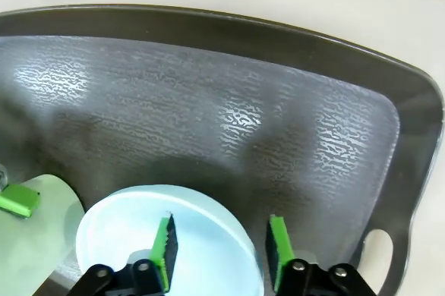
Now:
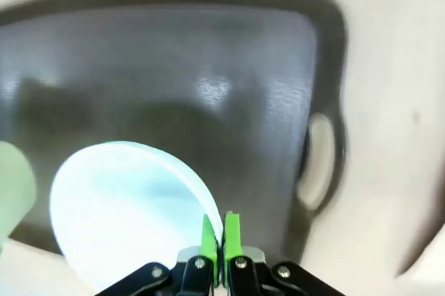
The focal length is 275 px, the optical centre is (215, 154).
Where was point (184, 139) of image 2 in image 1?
hidden
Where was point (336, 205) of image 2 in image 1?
out of view
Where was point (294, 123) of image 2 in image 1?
[349, 231]
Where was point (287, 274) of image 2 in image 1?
on the gripper
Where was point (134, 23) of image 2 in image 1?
[161, 67]
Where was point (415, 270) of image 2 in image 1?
out of view
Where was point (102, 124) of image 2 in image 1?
[106, 189]
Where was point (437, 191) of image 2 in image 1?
out of view
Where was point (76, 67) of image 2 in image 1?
[80, 110]
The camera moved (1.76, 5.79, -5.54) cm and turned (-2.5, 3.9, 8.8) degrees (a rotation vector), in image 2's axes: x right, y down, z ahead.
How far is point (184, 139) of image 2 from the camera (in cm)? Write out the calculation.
Same point in image 1: hidden, so can't triangulate
Depth ≈ 24.2 cm
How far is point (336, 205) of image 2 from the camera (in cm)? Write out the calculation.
Same point in image 1: out of view, so can't triangulate
Depth ≈ 25.9 cm
